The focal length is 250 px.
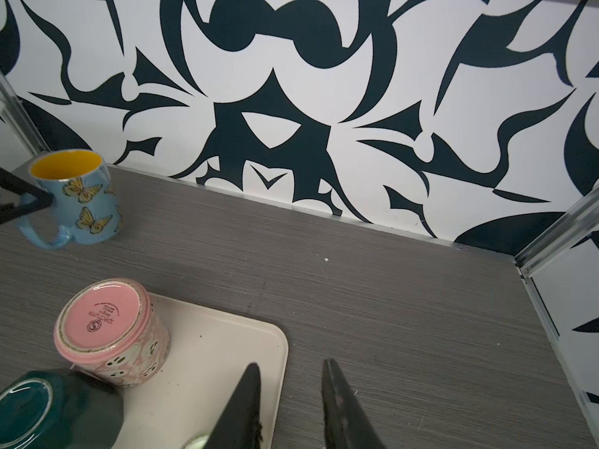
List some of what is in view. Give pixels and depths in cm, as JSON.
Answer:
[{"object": "desk", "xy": [377, 291], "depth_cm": 45.8}, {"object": "butterfly mug", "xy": [84, 202], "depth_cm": 35.4}]

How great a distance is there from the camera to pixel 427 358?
39.1 centimetres

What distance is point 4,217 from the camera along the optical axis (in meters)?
0.275

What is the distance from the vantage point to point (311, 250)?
50.0 cm

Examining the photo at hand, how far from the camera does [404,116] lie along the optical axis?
0.440m

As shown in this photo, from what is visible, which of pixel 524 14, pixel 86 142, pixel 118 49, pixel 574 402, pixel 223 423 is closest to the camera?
pixel 223 423

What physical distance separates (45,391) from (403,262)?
0.529 m

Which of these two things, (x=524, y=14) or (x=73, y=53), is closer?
(x=524, y=14)

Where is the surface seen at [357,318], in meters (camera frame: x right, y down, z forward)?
(0.095, 0.147, 0.419)

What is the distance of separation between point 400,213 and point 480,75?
0.264 meters

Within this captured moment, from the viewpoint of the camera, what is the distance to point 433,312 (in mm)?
445

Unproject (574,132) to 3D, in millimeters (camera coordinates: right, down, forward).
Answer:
(431, -135, 410)

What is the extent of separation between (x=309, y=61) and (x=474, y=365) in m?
0.519

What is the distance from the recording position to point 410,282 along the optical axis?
1.574ft

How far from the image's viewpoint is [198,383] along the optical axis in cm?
33.1

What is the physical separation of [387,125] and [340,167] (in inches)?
4.53

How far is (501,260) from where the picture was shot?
0.544m

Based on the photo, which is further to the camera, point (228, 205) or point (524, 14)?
point (228, 205)
